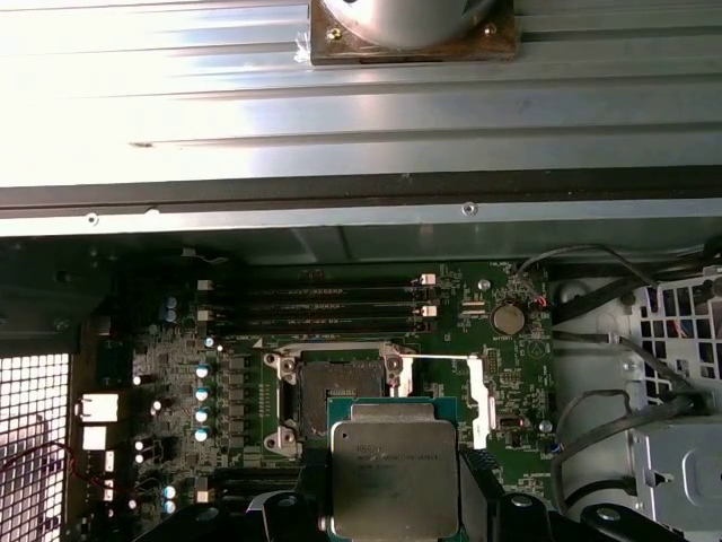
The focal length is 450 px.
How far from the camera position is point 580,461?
30.1 centimetres

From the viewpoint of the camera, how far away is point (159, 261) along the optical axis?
289mm

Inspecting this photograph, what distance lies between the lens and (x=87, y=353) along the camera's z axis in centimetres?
28.6

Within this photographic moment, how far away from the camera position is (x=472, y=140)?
333 millimetres

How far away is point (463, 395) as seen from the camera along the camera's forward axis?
296mm

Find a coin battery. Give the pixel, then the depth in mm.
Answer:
(508,320), 296 mm

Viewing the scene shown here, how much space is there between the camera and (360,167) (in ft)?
1.097

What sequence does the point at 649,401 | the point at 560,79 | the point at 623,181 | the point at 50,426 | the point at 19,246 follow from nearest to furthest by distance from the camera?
the point at 623,181, the point at 19,246, the point at 50,426, the point at 649,401, the point at 560,79

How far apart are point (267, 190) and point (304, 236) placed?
0.234ft

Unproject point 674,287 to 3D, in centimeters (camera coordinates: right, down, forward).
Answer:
(19.0, 0.6, 26.8)

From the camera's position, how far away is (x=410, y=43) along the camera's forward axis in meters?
0.332

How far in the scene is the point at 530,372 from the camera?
29.7 cm

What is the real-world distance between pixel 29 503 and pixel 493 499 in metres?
0.262

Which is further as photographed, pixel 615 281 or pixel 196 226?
pixel 615 281

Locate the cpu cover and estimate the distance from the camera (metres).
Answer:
[480,395], 0.248 metres

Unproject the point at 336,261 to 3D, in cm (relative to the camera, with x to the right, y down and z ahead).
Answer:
(-1.6, -1.1, 30.0)

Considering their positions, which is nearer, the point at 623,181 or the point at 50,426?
the point at 623,181

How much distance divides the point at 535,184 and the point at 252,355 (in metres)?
0.218

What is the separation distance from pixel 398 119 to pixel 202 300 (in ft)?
0.639
